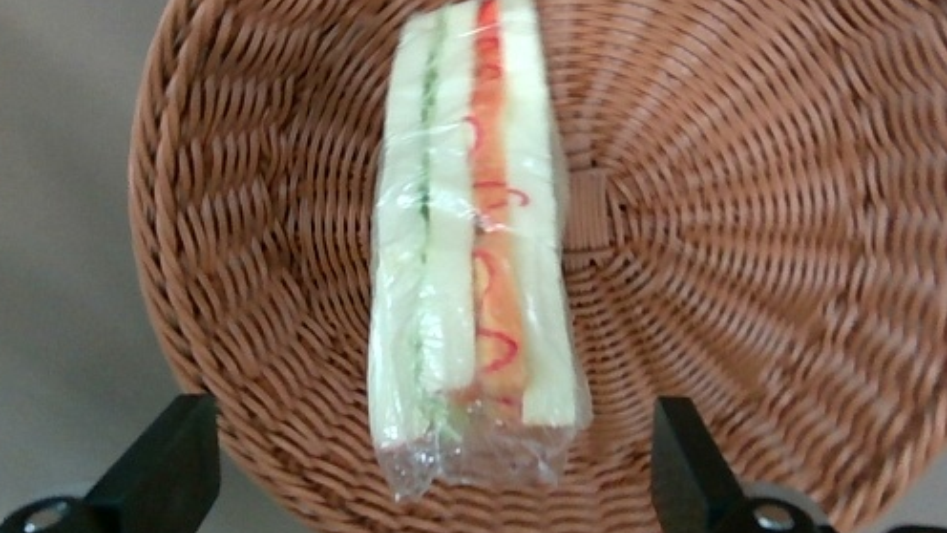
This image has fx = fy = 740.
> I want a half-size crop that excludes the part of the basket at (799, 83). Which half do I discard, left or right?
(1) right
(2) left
1
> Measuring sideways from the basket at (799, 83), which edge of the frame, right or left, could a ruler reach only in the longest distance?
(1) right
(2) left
2
